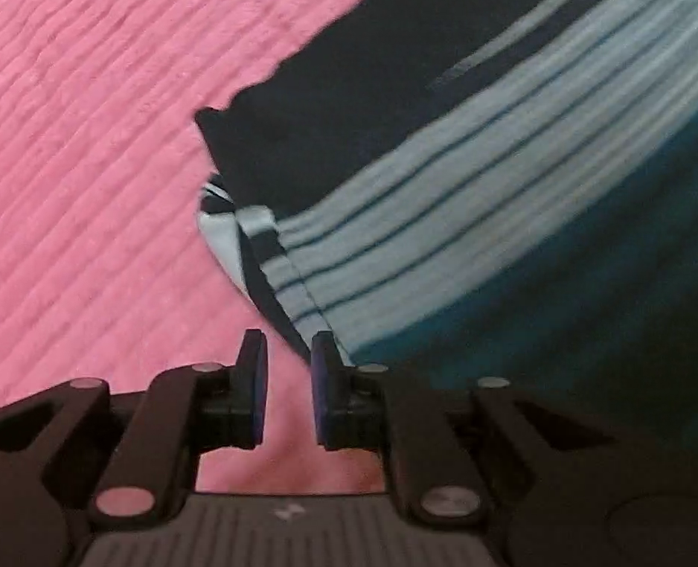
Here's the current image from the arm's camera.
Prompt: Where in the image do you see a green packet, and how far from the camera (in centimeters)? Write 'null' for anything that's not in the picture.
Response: null

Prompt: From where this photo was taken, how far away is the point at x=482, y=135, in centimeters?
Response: 22.6 cm, roughly.

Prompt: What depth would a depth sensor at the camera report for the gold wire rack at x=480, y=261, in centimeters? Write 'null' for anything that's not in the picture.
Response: null

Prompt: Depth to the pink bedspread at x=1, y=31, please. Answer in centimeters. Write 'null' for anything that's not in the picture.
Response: Depth: 30.3 cm.

